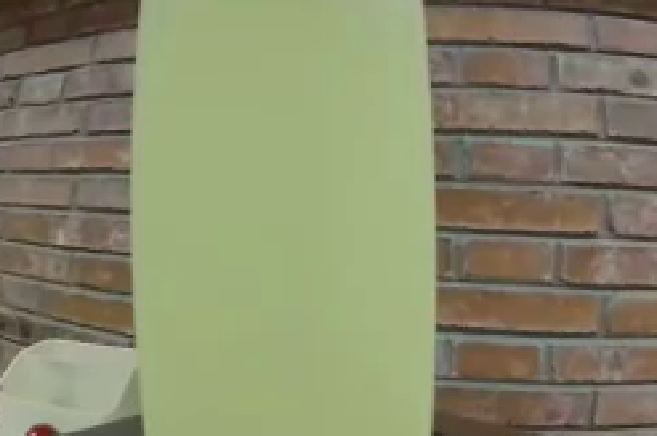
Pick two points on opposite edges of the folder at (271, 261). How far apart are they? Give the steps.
Physical size ≈ 4.7 cm
Edges: (134, 261), (434, 261)
Apparent size = 434 - 134 = 300 px
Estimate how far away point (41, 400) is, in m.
0.29
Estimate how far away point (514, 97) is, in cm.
43.6
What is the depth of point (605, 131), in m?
0.41
